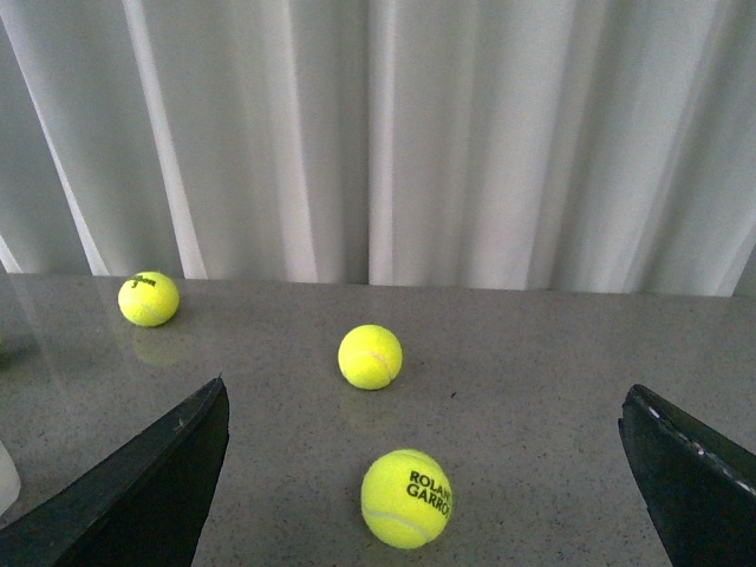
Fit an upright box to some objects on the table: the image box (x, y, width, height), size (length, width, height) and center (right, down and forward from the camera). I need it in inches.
- yellow tennis ball: [361, 449, 93, 100], [2.3, 2.2, 2.4], [0.8, 6.6, 13.4] in

